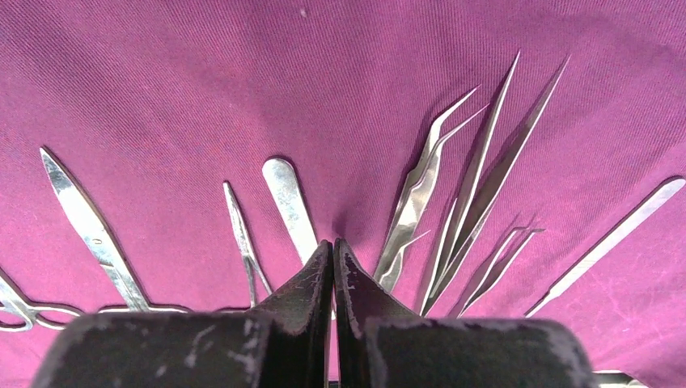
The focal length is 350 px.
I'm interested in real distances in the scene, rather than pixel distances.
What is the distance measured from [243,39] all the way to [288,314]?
7.2 centimetres

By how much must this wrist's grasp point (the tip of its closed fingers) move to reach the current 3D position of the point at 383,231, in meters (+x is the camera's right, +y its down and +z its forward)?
(0.022, -0.005, 0.007)

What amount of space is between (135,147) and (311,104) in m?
0.061

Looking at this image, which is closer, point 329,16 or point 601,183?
point 329,16

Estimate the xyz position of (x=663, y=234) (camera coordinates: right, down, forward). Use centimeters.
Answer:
(16.2, 1.9, 17.5)

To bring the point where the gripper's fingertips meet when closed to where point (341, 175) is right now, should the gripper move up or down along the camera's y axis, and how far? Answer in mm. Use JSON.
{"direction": "up", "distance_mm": 28}

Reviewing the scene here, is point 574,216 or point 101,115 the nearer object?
point 101,115

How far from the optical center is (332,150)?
4.85 inches

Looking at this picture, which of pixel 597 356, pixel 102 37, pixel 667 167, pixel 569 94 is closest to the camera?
pixel 102 37

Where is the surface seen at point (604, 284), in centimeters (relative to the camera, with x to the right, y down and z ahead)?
(15.8, 5.3, 20.9)

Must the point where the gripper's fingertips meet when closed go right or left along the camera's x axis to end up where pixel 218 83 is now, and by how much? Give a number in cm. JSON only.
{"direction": "left", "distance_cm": 3.3}

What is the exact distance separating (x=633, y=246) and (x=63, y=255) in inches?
10.94

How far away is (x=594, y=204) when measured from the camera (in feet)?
0.504

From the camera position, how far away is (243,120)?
11.2 cm

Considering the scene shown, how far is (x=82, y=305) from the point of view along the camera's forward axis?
18.4 centimetres

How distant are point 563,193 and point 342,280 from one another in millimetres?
110

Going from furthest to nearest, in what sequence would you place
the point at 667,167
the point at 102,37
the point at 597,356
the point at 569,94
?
the point at 597,356
the point at 667,167
the point at 569,94
the point at 102,37

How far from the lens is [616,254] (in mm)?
186

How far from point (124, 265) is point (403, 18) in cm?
15.7

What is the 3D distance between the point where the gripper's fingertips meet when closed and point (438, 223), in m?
0.047

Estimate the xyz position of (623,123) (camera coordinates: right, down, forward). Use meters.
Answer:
(0.100, -0.026, 0.124)

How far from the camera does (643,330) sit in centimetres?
26.5

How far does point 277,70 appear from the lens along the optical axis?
101mm

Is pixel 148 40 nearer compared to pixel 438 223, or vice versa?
pixel 148 40

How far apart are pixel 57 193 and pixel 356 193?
0.111 meters

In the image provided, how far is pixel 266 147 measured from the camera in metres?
0.120

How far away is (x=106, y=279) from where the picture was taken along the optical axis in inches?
6.65
